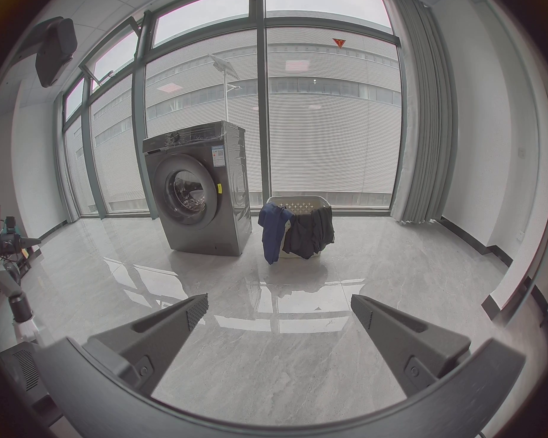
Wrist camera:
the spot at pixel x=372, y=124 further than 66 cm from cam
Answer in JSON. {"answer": true}
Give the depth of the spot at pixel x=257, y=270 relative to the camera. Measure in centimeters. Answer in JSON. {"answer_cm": 91.0}
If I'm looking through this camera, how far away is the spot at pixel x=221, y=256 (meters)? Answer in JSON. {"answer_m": 1.031}
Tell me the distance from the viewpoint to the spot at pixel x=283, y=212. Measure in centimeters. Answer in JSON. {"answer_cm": 82.7}
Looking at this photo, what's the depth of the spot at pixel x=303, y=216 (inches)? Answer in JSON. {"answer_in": 33.4}
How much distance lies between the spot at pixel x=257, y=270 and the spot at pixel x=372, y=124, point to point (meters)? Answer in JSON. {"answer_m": 1.713}
